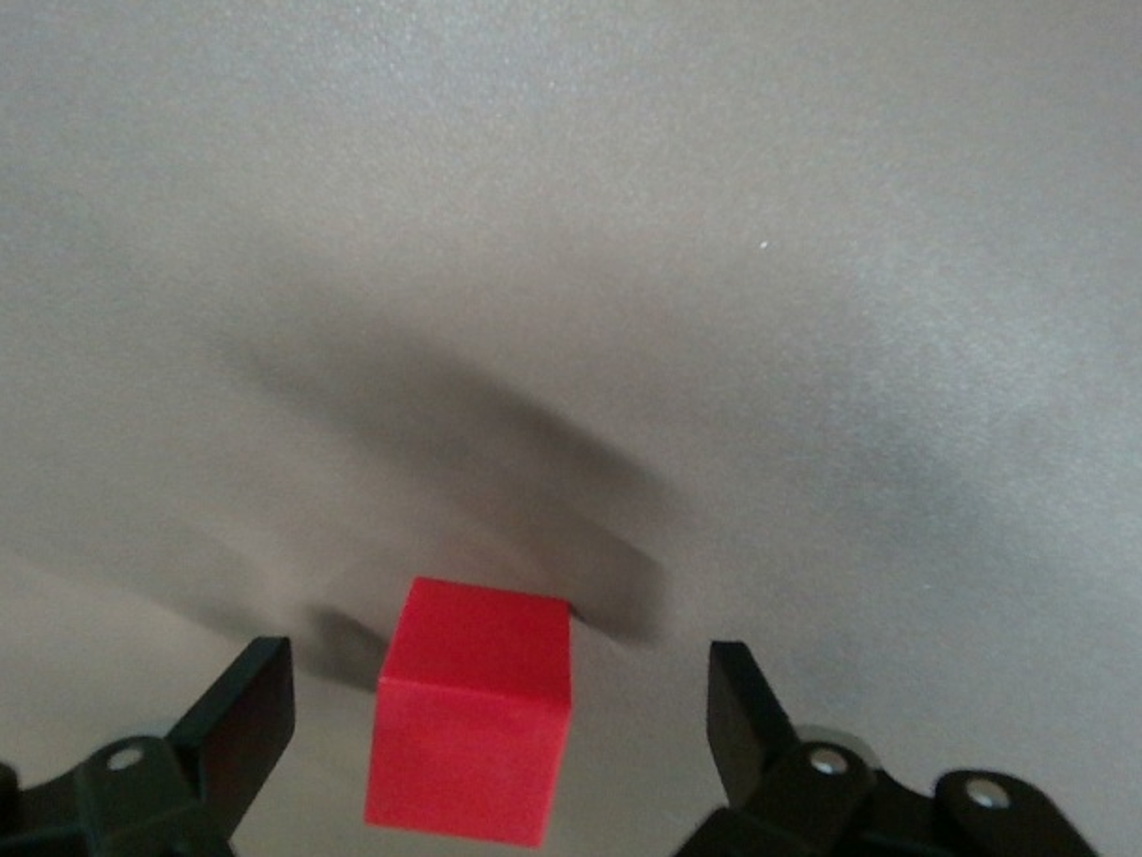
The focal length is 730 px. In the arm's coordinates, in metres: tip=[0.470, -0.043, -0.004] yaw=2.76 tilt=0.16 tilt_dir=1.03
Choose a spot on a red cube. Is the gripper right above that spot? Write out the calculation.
Red cube: at (472, 715)
Going straight down, the gripper lands at: (501, 689)
Error right in the picture ~ 0.000 m
Error up in the picture ~ 0.022 m (as if seen from straight overhead; perspective puts the point's pixel below the landing spot)
Picture right, in the arm's axes = (cos(yaw), sin(yaw)) = (cos(2.76), sin(2.76)) = (-0.928, 0.372)
Picture up, in the arm's axes = (-sin(yaw), cos(yaw)) = (-0.372, -0.928)
Move = error right * picture right + error up * picture up = 0.000 * (-0.928, 0.372) + 0.022 * (-0.372, -0.928) = (-0.008, -0.020) m
Target = tip + move = (0.470, -0.043) + (-0.008, -0.020) = (0.462, -0.063) m
Length of the move = sqrt((-0.008)**2 + (-0.020)**2) = 0.022 m
Lined up (within 0.02 m)? 0.022 >= 0.02, so no
